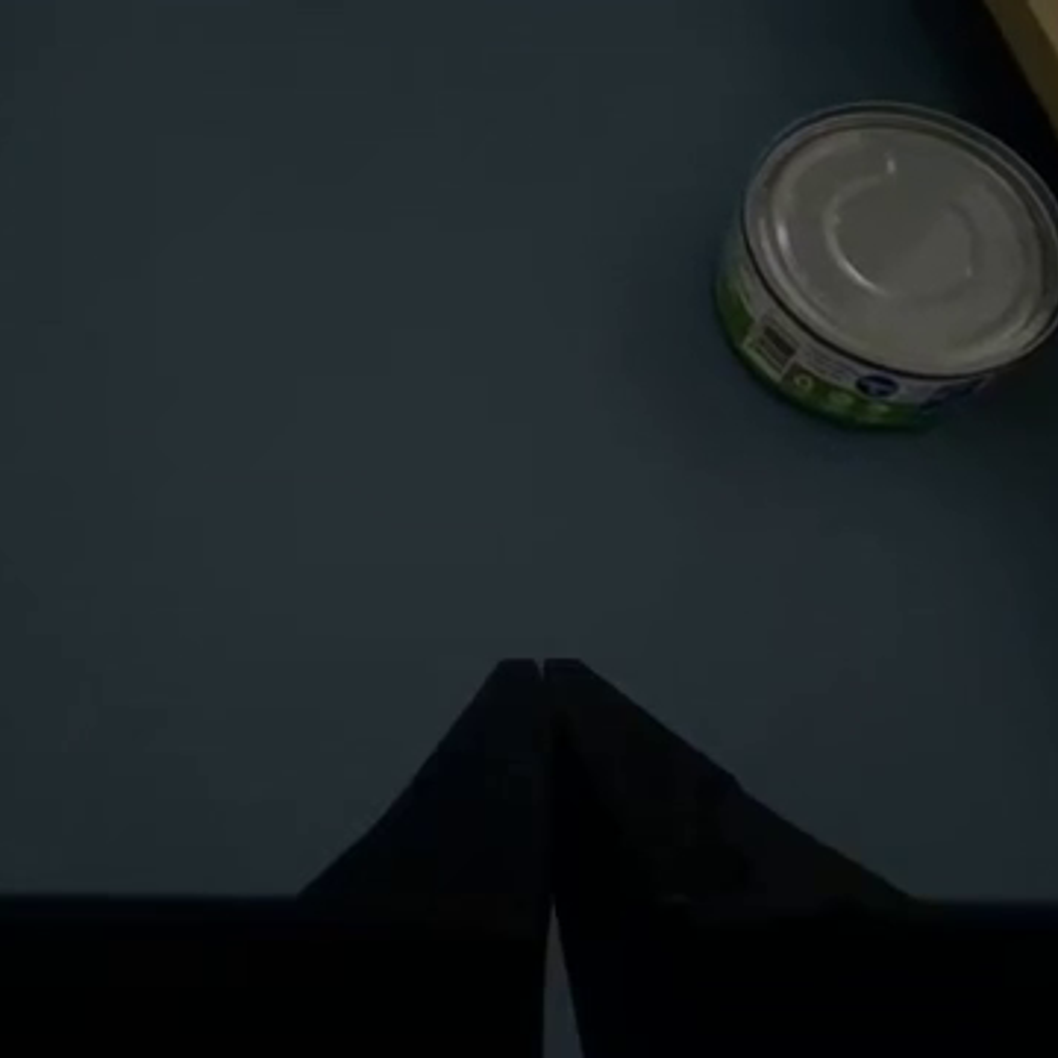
The silver-lidded can at (897, 268): how wide?
approx. 82 mm
